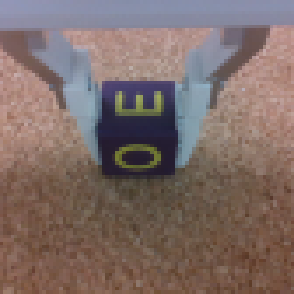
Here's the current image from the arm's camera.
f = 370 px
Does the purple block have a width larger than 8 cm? No.
